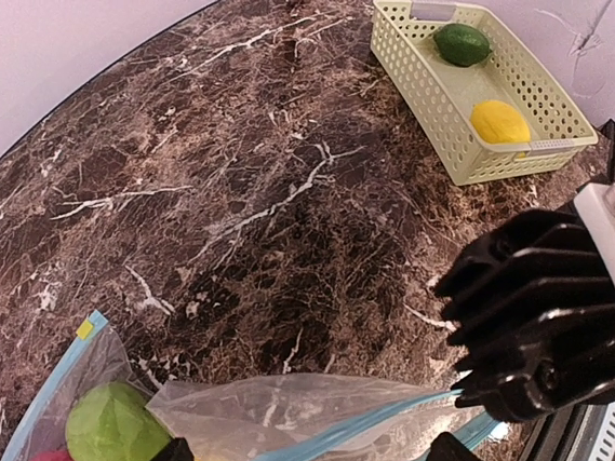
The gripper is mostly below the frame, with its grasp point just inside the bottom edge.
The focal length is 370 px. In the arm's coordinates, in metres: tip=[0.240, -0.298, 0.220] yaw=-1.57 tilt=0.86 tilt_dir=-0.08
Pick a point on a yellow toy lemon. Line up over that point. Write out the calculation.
Yellow toy lemon: at (497, 121)
Spot straight below the gripper: (290, 435)
Offset right in the picture ≈ 0.235 m
Offset up in the picture ≈ 0.308 m
Picture right, in the arm's axes = (cos(yaw), sin(yaw)) = (cos(-1.57), sin(-1.57)) = (0.001, -1.000)
Picture up, in the arm's axes = (-sin(yaw), cos(yaw)) = (1.000, 0.001)
Move = offset right · picture right + offset up · picture up = 0.235 · (0.001, -1.000) + 0.308 · (1.000, 0.001) = (0.308, -0.235) m
Goal = tip + move = (0.240, -0.298) + (0.308, -0.235) = (0.548, -0.533) m
Distance to move = √(0.308² + (-0.235)²) = 0.387 m
Lined up already (within 0.02 m)? 0.387 ≥ 0.02, so no
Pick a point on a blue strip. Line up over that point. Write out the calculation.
Blue strip: at (28, 425)
Spot straight below the gripper: (290, 435)
Offset right in the picture ≈ -0.209 m
Offset up in the picture ≈ -0.013 m, ignoring height (the point only appears above the landing spot because of the viewpoint)
Picture right, in the arm's axes = (cos(yaw), sin(yaw)) = (cos(-1.57), sin(-1.57)) = (0.001, -1.000)
Picture up, in the arm's axes = (-sin(yaw), cos(yaw)) = (1.000, 0.001)
Move = offset right · picture right + offset up · picture up = -0.209 · (0.001, -1.000) + (-0.013) · (1.000, 0.001) = (-0.013, 0.209) m
Goal = tip + move = (0.240, -0.298) + (-0.013, 0.209) = (0.227, -0.089) m
Distance to move = √((-0.013)² + 0.209²) = 0.209 m
Lined up already (within 0.02 m)? 0.209 ≥ 0.02, so no
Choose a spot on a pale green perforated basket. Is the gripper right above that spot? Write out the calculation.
Pale green perforated basket: at (441, 92)
Spot straight below the gripper: (290, 435)
Offset right in the picture ≈ 0.158 m
Offset up in the picture ≈ 0.321 m
Picture right, in the arm's axes = (cos(yaw), sin(yaw)) = (cos(-1.57), sin(-1.57)) = (0.001, -1.000)
Picture up, in the arm's axes = (-sin(yaw), cos(yaw)) = (1.000, 0.001)
Move = offset right · picture right + offset up · picture up = 0.158 · (0.001, -1.000) + 0.321 · (1.000, 0.001) = (0.321, -0.158) m
Goal = tip + move = (0.240, -0.298) + (0.321, -0.158) = (0.561, -0.456) m
Distance to move = √(0.321² + (-0.158)²) = 0.358 m
Lined up (within 0.02 m)? 0.358 ≥ 0.02, so no
